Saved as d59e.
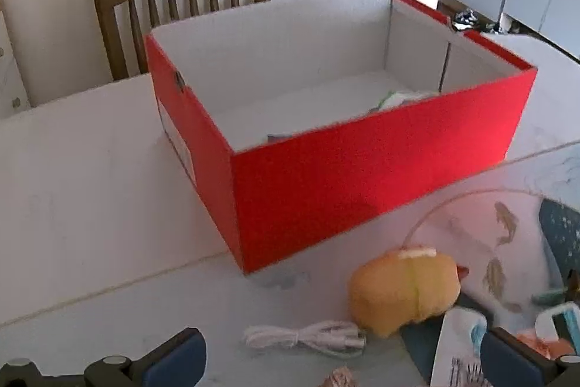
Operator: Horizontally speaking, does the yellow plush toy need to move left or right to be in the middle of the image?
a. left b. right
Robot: a
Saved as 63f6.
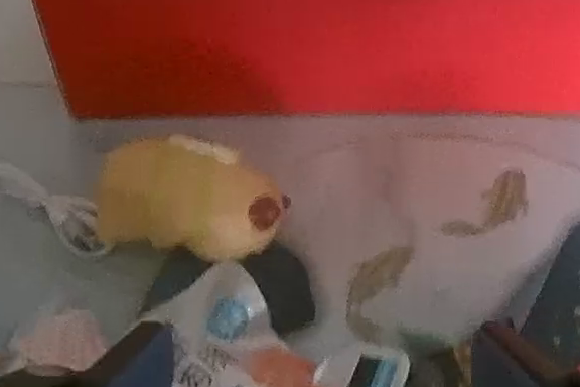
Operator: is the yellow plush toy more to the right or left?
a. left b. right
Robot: a
